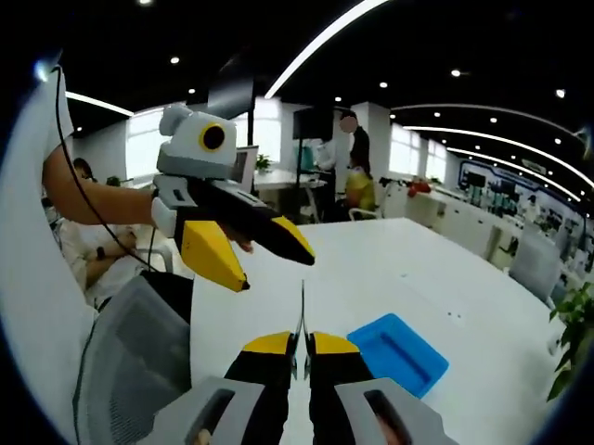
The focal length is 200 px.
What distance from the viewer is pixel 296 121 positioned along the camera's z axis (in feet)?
6.241

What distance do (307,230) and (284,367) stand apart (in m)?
0.789

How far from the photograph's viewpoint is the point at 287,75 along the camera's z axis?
249.6 centimetres

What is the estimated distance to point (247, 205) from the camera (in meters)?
0.167

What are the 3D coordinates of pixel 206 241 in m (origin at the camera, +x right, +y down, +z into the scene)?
(-0.048, 0.003, 0.094)

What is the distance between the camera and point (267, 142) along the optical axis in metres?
4.288

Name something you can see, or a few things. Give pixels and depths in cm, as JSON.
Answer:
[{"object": "shallow blue container", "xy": [396, 353], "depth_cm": 29.4}]

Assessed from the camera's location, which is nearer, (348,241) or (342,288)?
(342,288)

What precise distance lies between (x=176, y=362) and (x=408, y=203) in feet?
10.708

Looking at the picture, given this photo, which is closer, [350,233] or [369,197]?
[350,233]

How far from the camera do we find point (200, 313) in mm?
371

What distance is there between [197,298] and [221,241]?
15.87 inches

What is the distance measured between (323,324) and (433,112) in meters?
5.162

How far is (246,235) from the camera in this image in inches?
7.03

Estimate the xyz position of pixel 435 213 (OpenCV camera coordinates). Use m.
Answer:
(2.594, -0.437, 3.081)

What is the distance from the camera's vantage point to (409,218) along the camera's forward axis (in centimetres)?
288.6

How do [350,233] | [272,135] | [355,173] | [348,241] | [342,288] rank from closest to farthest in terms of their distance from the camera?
[342,288] < [348,241] < [350,233] < [355,173] < [272,135]

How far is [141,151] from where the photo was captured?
311.9 centimetres
